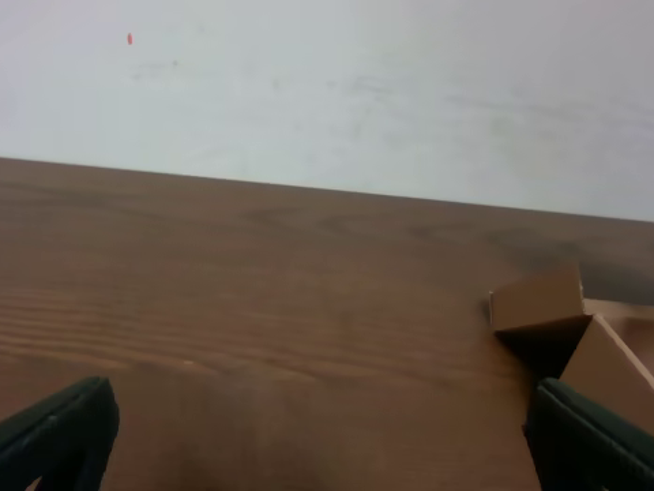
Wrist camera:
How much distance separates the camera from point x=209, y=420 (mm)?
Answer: Depth: 282 millimeters.
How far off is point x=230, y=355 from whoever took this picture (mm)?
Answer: About 333 millimeters.
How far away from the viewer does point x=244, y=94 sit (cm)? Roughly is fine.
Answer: Maybe 55 centimeters.
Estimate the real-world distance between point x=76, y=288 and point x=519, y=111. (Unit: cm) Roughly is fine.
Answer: About 54 centimeters apart.
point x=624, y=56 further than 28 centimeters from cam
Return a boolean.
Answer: true
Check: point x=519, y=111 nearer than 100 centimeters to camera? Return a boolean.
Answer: true
